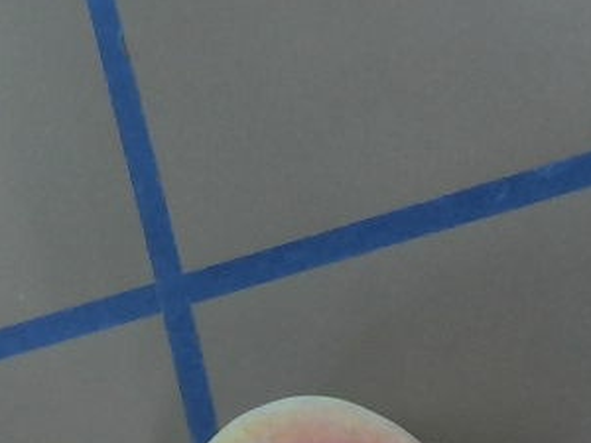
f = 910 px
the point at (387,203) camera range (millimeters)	273
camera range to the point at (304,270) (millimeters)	281
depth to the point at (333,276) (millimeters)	278
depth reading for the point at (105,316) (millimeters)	305
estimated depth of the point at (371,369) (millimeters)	272
